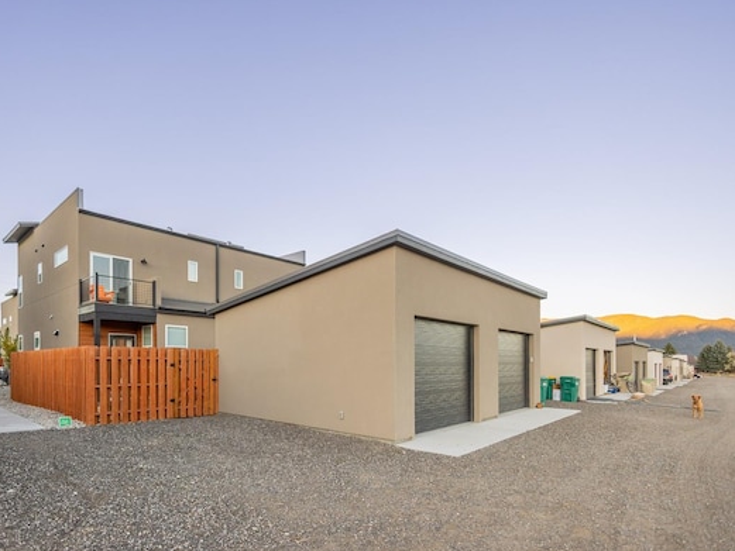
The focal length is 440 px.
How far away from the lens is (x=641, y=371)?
3017 centimetres

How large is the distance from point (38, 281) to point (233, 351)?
44.8 feet

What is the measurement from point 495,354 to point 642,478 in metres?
6.53

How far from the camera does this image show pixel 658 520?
5.09 meters

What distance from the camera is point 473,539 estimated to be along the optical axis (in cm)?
431

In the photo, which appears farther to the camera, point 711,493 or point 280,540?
point 711,493

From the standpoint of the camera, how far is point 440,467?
7210 mm

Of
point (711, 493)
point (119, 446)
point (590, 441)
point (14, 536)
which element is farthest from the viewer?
point (590, 441)

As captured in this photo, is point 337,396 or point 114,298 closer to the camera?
point 337,396

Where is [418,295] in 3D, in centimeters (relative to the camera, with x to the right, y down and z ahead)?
(110, 45, 995)

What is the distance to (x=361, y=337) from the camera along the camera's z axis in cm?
954

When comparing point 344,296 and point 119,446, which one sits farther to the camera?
point 344,296

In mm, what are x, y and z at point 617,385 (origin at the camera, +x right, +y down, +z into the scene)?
(13350, 5966, 24854)

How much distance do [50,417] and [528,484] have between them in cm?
1188

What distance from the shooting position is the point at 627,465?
25.4 ft

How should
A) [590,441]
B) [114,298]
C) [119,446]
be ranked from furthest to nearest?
[114,298]
[590,441]
[119,446]

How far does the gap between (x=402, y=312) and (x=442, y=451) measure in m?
2.78

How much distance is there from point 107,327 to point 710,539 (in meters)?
18.6

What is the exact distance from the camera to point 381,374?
29.9 ft

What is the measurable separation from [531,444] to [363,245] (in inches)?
211

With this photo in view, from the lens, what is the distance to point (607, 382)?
24587 mm

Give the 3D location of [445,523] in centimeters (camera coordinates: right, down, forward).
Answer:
(80, 261, 468)

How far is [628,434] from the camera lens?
10890 millimetres
